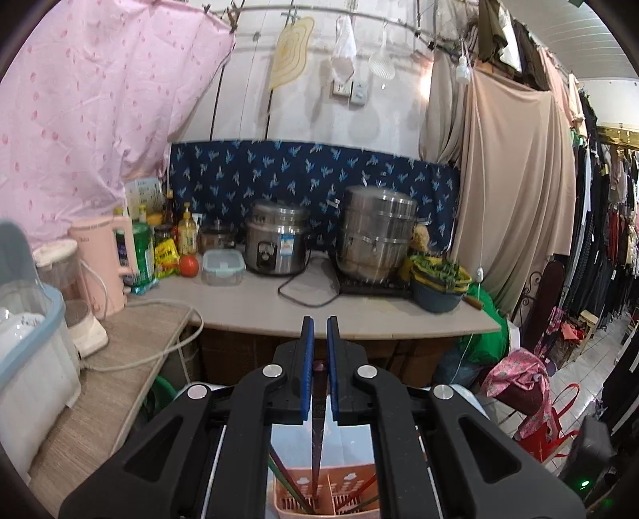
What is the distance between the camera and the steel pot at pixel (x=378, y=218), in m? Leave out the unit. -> 0.777
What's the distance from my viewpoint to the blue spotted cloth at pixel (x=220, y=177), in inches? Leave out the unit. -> 40.5
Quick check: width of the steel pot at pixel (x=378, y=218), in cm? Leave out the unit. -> 25.8
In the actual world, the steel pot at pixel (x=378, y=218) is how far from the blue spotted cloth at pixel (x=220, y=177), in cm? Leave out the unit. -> 73.9
